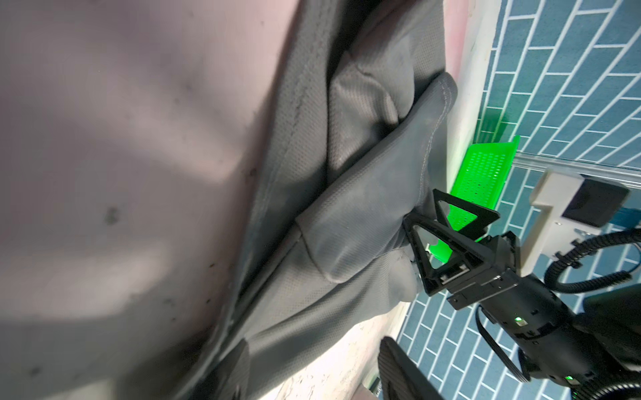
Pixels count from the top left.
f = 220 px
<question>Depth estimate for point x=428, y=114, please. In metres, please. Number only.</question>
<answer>0.142</answer>
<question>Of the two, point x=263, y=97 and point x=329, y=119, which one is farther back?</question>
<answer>point x=329, y=119</answer>
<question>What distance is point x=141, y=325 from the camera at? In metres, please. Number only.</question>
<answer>0.061</answer>
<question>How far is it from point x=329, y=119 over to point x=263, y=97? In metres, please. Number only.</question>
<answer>0.029</answer>
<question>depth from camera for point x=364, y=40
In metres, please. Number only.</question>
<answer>0.079</answer>
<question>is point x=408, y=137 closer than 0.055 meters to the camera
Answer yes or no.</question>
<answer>no</answer>
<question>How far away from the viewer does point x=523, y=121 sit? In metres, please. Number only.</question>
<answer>0.590</answer>
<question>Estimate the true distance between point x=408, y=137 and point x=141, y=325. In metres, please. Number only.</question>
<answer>0.142</answer>
